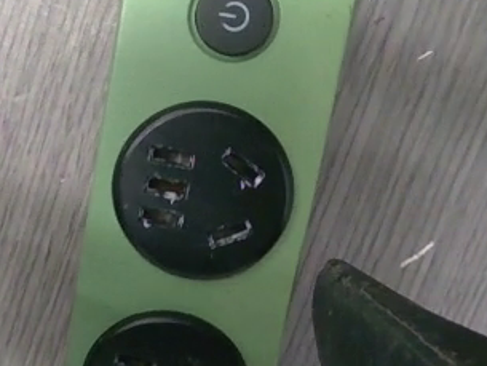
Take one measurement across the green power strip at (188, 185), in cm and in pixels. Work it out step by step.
Real size: about 4.5 cm
Endpoints: (94, 170), (311, 205)
Size in pixels = sqrt((311 - 94)^2 + (205 - 170)^2) = 220 px
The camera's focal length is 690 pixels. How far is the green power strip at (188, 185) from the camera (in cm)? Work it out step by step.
Depth = focal length * real size / size in pixels = 690 * 4.5 / 220 = 14.1 cm
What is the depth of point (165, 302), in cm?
14.6
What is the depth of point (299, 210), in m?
0.141
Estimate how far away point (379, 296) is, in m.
0.116
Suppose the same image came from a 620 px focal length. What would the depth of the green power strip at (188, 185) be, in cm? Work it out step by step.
Depth = focal length * real size / size in pixels = 620 * 4.5 / 220 = 12.7 cm
